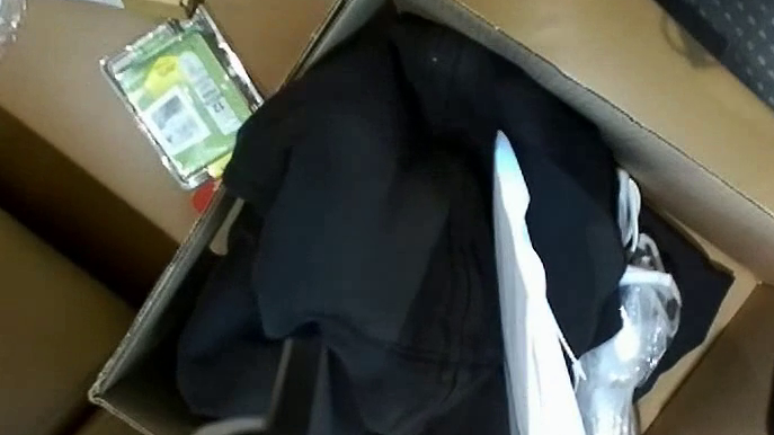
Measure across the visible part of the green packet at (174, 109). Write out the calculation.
Actual size ≈ 8.6 cm
Opposite edges: (143, 130), (230, 72)
Apparent size = √((230 - 143)² + (130 - 72)²) = 105 px
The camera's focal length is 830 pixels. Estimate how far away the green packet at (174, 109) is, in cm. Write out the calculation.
Depth = focal length · actual size / apparent size = 830 · 8.6 / 105 = 68.0 cm
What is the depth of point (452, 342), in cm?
48.6
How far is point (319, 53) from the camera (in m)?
0.468
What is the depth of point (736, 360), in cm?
67.5
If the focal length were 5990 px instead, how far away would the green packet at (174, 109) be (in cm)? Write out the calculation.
Depth = focal length · actual size / apparent size = 5990 · 8.6 / 105 = 490.6 cm
